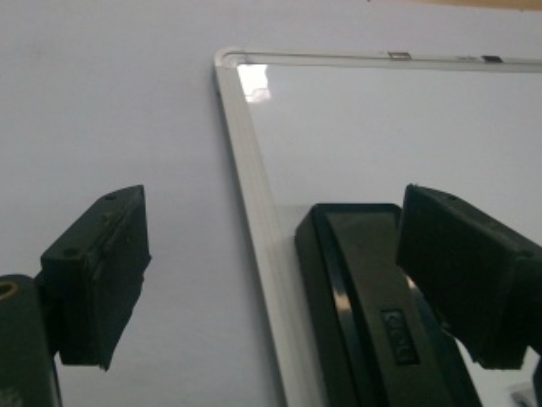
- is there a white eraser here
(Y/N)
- N
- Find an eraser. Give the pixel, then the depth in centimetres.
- (349, 280), 16 cm
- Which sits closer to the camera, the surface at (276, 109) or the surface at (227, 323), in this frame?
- The surface at (227, 323)
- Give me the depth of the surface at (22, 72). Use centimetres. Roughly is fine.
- 23 cm
